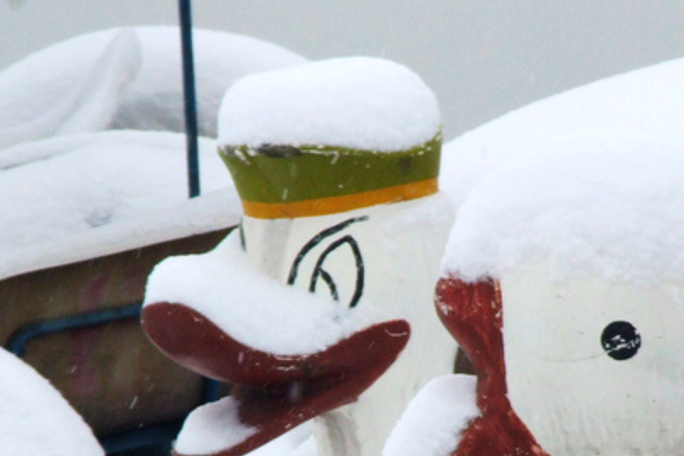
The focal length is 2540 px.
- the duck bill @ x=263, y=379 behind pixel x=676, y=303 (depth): 3.2 ft
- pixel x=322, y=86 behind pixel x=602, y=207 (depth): 3.0 ft
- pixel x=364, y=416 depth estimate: 15.9 ft
